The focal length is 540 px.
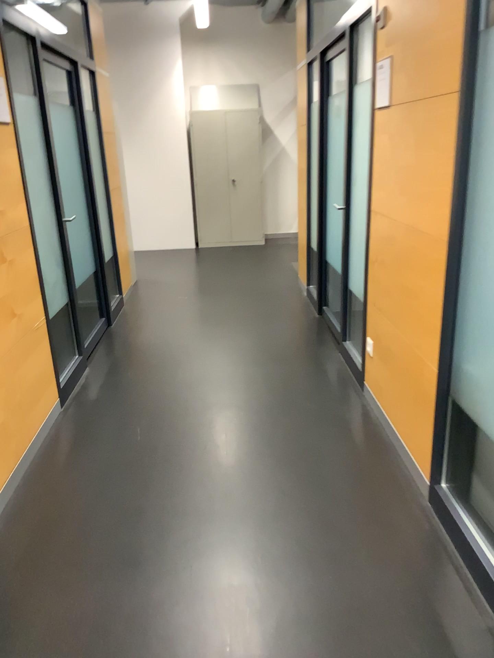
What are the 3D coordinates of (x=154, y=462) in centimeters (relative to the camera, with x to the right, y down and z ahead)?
(-44, 68, 262)

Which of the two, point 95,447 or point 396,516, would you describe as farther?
point 95,447

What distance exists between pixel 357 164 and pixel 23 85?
1.90m

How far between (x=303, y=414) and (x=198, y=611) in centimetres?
143

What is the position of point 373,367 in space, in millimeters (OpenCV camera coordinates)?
(704, 254, 3018)

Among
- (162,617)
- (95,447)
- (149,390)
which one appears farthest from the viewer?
(149,390)

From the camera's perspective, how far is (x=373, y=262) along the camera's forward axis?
2.92 meters

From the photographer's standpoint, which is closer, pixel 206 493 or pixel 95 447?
pixel 206 493

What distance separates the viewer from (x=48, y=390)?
9.41ft

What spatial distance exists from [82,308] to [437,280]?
268 centimetres

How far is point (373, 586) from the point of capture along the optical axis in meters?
1.85

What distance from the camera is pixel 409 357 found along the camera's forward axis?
2.42 metres

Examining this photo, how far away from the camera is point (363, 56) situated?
9.96ft

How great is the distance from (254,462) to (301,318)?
2199 millimetres

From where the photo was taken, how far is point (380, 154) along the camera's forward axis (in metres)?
2.65

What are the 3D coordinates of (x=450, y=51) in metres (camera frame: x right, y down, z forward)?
(0.69, -0.91, 1.84)

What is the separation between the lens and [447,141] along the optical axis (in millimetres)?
1923

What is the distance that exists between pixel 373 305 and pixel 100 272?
8.07 feet

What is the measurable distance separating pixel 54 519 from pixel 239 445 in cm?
94

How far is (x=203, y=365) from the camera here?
3756 mm

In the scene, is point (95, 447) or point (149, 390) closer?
point (95, 447)

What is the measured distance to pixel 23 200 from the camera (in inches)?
107

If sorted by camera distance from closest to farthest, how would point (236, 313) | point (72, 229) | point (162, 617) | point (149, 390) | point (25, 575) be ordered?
point (162, 617) → point (25, 575) → point (149, 390) → point (72, 229) → point (236, 313)
